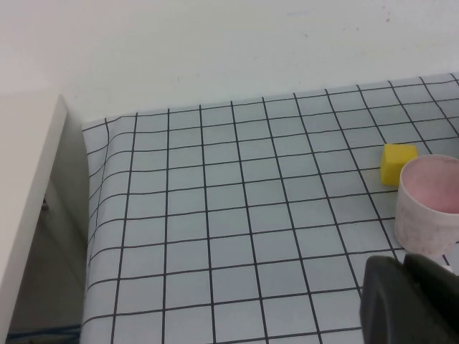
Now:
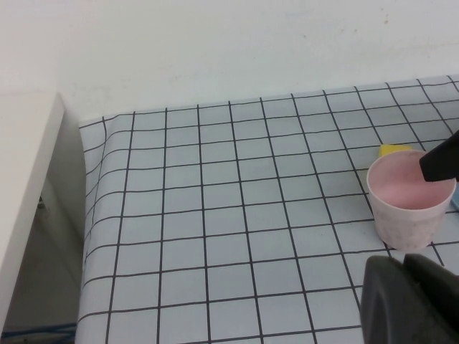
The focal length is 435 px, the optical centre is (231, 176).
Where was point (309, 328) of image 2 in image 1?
[314, 330]
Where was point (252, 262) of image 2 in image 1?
[257, 264]
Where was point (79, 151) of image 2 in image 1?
[83, 154]
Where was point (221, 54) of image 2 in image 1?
[223, 54]
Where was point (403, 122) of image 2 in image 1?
[406, 121]
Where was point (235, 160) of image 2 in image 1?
[238, 161]
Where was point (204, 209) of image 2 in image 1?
[208, 211]
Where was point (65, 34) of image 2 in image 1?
[67, 36]
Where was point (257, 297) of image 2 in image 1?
[261, 298]
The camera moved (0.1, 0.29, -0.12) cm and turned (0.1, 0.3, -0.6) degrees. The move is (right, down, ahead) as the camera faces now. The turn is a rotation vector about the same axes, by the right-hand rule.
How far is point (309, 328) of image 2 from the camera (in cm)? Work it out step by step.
In image 1: (314, 330)
Lens distortion: small
Without the rotation = (314, 330) rotated by (-0.1, -0.3, 0.6) degrees = (310, 332)
Shift in y = 332 - 328 = 4 px, too small to triangulate
Estimated depth ~ 43.8 cm
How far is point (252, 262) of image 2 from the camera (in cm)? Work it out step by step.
In image 1: (257, 264)
Lens distortion: small
Without the rotation = (257, 264) rotated by (-0.1, -0.3, 0.6) degrees = (254, 265)
Shift in y = 265 - 262 = 3 px, too small to triangulate
Estimated depth ~ 49.8 cm
